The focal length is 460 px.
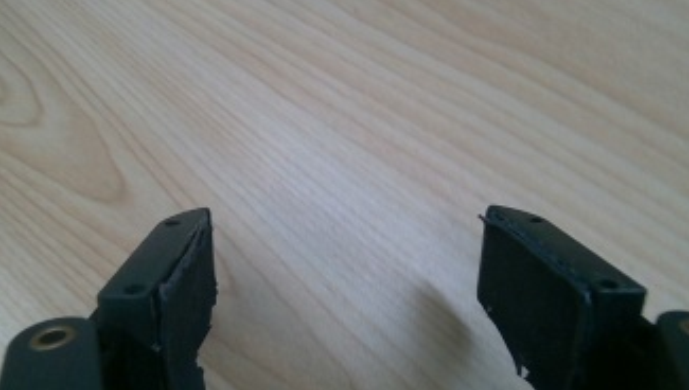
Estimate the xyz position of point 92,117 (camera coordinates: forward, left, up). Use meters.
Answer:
(0.129, 0.073, 0.023)

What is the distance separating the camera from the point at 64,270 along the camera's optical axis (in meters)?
0.108

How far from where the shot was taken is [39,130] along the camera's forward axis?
0.125 metres

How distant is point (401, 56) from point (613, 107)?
0.071 meters

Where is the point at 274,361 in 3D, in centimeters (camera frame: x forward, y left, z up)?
(10.5, 1.6, -3.9)

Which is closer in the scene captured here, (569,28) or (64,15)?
(64,15)

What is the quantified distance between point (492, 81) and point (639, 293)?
10.3cm

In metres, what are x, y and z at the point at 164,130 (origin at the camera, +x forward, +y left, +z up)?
(0.130, 0.052, 0.019)

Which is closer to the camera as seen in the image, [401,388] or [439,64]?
[401,388]

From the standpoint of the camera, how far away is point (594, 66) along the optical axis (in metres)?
0.165

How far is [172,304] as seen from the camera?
6.8 cm

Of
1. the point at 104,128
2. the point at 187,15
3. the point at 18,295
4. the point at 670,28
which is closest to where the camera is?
the point at 18,295

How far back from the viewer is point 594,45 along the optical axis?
17.1 cm

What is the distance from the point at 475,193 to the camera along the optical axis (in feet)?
0.441

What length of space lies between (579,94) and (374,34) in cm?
7.1

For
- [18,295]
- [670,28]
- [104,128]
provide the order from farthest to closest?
[670,28] → [104,128] → [18,295]

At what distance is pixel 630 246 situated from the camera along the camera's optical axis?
0.437 feet

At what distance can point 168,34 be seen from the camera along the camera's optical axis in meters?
0.148

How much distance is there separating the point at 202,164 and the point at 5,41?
0.079 meters

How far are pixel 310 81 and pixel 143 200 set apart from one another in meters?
0.063

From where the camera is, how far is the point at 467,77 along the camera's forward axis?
15.6 cm

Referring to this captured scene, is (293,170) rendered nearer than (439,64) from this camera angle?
Yes
